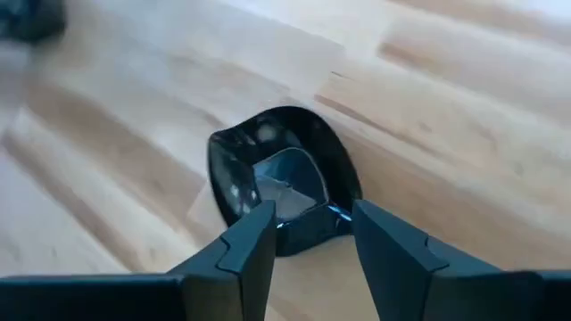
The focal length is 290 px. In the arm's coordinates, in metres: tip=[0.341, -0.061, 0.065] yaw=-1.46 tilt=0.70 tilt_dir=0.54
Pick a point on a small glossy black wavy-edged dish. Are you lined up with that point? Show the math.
Small glossy black wavy-edged dish: pixel (280, 160)
Spot straight below the gripper: (342, 218)
Offset right in the image ≈ -0.035 m
Offset up in the image ≈ 0.035 m
Image right, in the arm's axes = (cos(yaw), sin(yaw)) = (cos(-1.46), sin(-1.46)) = (0.111, -0.994)
Image up, in the arm's axes = (-sin(yaw), cos(yaw)) = (0.994, 0.111)
Move = offset right × image right + offset up × image up = -0.035 × (0.111, -0.994) + 0.035 × (0.994, 0.111) = (0.031, 0.039) m
Target = tip + move = (0.341, -0.061) + (0.031, 0.039) = (0.372, -0.022) m
Distance to move = √(0.031² + 0.039²) = 0.050 m
Lined up (within 0.02 m)? 0.050 ≥ 0.02, so no
